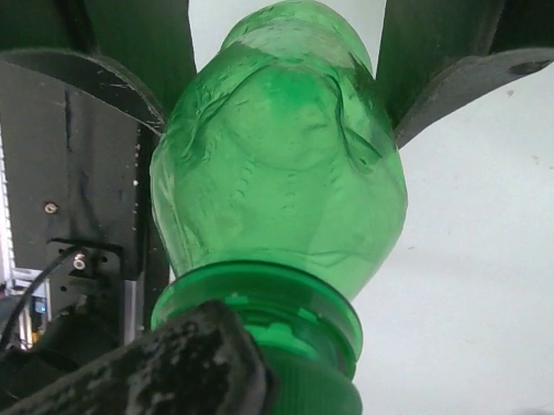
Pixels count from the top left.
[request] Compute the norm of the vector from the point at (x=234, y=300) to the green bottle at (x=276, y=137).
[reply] About 1.3 inches
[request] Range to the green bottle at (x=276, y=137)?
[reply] About 3.4 inches
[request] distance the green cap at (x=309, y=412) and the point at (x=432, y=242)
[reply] About 13.5 inches
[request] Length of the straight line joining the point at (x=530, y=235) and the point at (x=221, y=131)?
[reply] About 13.9 inches
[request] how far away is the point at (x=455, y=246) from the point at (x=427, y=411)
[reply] About 7.4 inches
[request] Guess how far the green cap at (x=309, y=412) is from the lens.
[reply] About 2.1 inches
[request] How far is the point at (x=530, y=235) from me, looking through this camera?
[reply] About 14.1 inches
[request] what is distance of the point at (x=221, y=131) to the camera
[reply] About 3.5 inches
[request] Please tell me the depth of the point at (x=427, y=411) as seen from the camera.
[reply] About 17.3 inches
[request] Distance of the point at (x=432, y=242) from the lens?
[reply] About 14.5 inches
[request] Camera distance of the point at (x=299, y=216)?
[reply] About 3.2 inches
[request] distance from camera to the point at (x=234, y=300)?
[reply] About 2.7 inches
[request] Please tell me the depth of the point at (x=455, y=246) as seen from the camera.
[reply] About 14.5 inches
